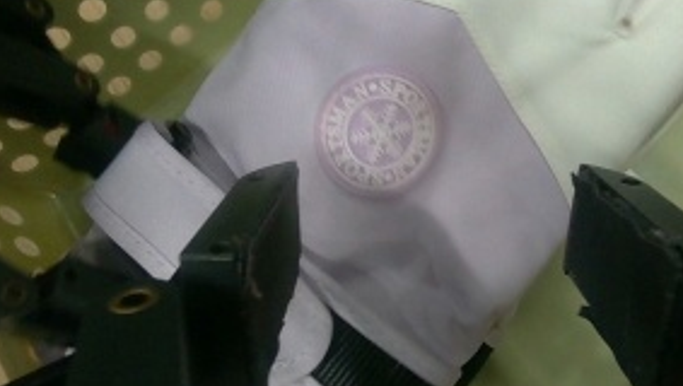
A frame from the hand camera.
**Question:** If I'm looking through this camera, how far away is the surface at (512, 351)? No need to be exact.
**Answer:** 6 inches

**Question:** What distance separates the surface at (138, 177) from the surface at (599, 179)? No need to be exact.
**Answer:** 3 inches

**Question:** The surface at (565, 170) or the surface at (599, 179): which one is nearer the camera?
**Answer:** The surface at (599, 179)

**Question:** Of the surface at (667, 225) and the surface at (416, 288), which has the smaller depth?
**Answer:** The surface at (667, 225)

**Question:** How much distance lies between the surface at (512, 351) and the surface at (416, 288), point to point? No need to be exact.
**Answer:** 3 inches

